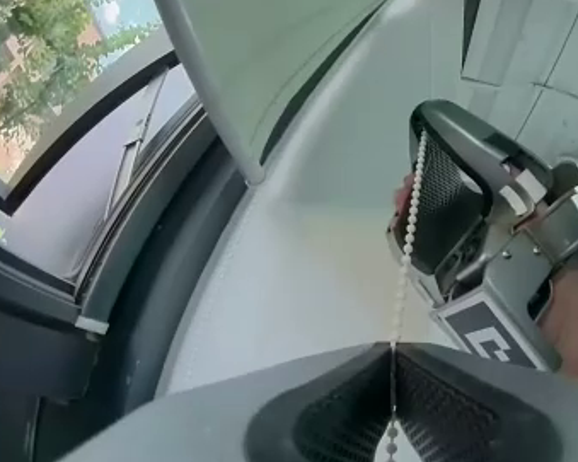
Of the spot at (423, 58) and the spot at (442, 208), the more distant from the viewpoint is the spot at (423, 58).
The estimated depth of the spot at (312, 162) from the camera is 308 mm.
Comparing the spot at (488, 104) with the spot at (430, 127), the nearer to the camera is the spot at (430, 127).
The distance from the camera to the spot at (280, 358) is 216 mm.
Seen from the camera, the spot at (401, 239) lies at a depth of 168 mm.
